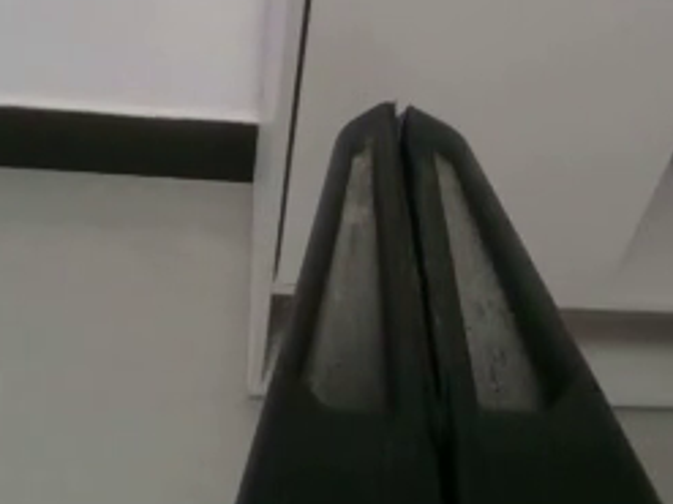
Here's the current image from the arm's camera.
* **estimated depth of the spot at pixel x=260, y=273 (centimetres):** 63.5
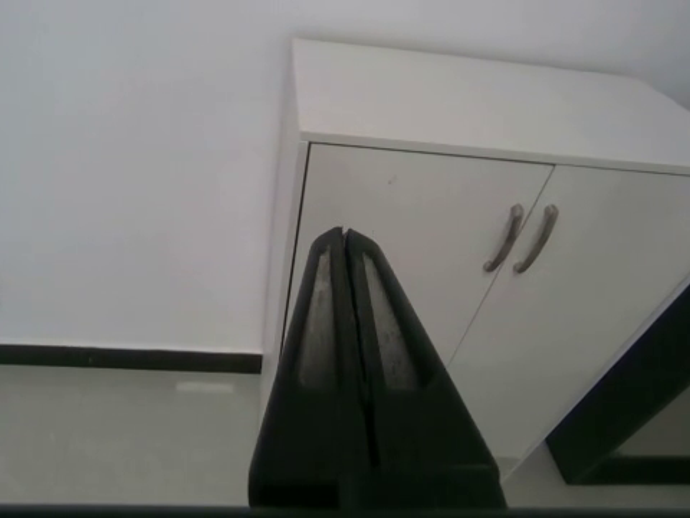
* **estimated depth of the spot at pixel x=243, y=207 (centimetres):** 77.7
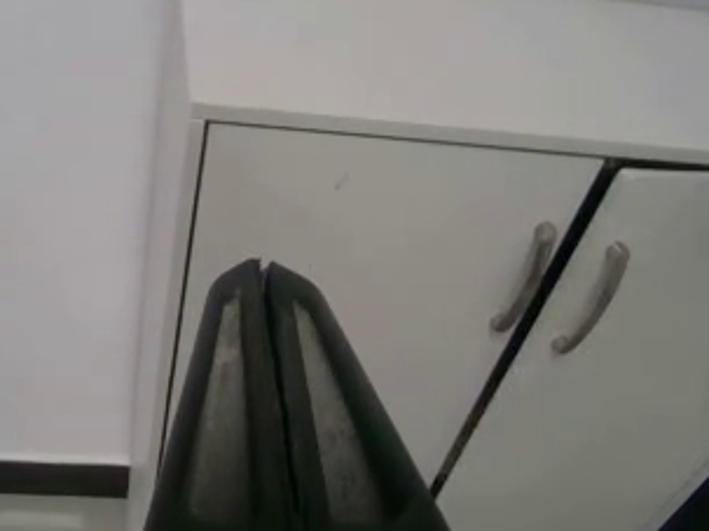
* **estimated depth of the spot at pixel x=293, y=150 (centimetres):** 42.5
